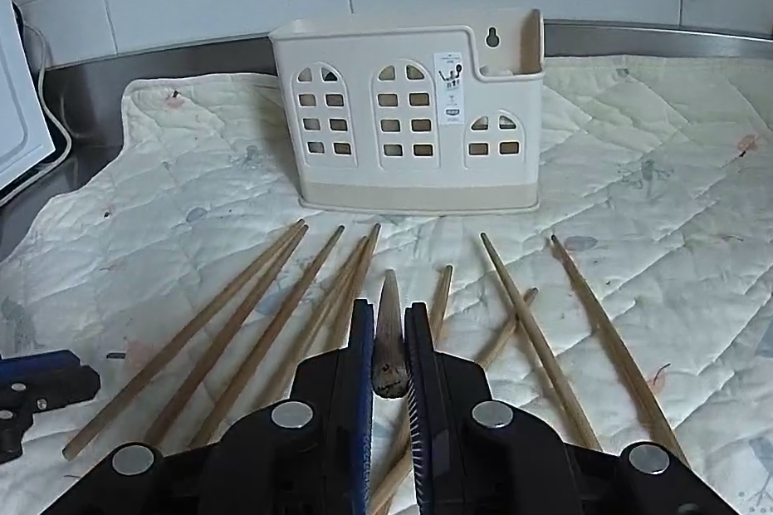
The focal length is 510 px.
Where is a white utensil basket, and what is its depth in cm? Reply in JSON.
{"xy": [408, 113], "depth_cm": 35.3}
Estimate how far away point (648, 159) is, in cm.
42.6
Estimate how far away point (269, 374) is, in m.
0.262
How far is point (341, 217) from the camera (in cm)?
39.4
